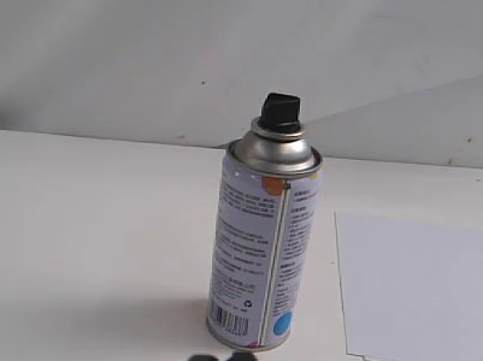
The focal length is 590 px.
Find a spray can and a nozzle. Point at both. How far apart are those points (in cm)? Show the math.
Spray can: pixel (258, 247), depth: about 34.9 cm
Nozzle: pixel (278, 108), depth: about 32.6 cm
Gap in the image plane: about 7.6 cm
Depth gap = 34.9 - 32.6 = 2.3 cm
Distance = sqrt(gap in the image plane^2 + depth gap^2) = sqrt(7.6^2 + 2.3^2) = 7.9 cm
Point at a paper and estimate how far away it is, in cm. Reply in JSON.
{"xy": [472, 295], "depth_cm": 47.8}
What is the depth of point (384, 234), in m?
0.551
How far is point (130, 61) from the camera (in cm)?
63.2
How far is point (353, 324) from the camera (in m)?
0.434
